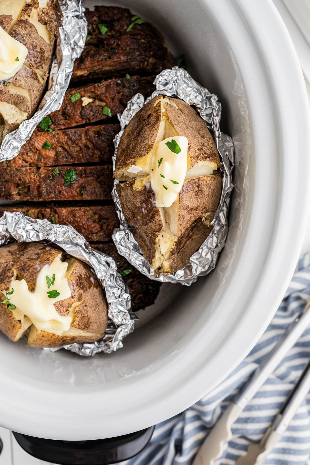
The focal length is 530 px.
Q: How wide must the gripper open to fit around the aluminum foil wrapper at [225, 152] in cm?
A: roughly 8.1 cm
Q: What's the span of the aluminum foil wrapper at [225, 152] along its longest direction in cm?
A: roughly 14.4 cm
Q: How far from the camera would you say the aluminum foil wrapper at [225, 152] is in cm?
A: roughly 36.0 cm
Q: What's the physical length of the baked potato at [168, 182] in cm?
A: roughly 11.1 cm
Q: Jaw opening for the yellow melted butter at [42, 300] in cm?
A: roughly 4.2 cm
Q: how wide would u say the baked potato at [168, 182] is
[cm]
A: roughly 6.6 cm
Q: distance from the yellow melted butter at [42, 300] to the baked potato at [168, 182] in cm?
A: roughly 11.1 cm
